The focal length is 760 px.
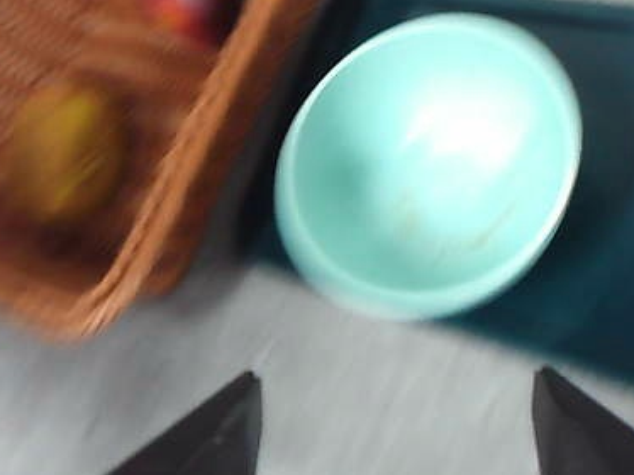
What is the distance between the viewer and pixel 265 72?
391mm

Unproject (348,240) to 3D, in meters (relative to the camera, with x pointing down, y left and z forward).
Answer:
(0.001, -0.013, 0.328)

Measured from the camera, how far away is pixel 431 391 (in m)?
0.327

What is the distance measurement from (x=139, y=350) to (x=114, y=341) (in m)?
0.017

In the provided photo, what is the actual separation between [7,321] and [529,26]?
1.045 ft

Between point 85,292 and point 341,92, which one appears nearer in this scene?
point 341,92

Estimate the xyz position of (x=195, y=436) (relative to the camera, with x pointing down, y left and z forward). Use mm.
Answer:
(25, 15, 101)

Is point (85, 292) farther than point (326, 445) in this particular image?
Yes

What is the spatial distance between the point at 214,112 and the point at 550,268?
163mm

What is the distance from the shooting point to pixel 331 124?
332 millimetres

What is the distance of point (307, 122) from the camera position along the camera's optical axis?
0.324m

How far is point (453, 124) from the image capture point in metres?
0.344

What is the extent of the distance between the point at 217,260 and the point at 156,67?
12.9 cm

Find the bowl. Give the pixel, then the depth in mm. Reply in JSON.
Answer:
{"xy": [429, 163], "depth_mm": 351}

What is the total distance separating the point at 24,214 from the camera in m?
0.454

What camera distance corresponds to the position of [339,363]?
34.9 cm

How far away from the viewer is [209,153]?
37.1cm

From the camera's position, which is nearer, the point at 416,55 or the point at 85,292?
the point at 416,55
